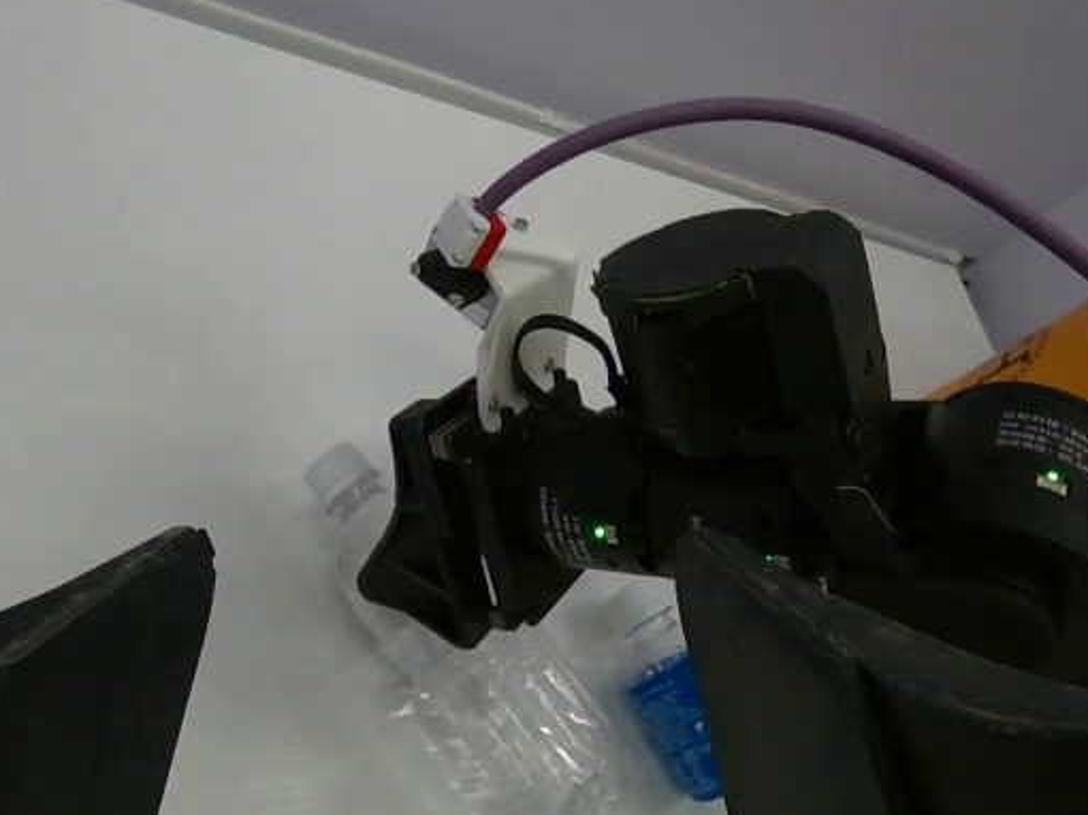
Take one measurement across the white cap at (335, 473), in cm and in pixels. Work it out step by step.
Real span ≈ 3.2 cm
Opposite edges: (312, 489), (364, 455)
Apparent span = √((364 - 312)² + (489 - 455)²) = 62 px
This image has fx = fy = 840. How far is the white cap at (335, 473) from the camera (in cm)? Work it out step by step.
Depth = focal length × real span / apparent span = 840 × 3.2 / 62 = 43.4 cm
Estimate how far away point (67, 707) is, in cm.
9.7
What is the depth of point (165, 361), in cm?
44.0
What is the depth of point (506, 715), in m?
0.43
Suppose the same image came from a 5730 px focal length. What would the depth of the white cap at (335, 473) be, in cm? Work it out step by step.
Depth = focal length × real span / apparent span = 5730 × 3.2 / 62 = 295.7 cm
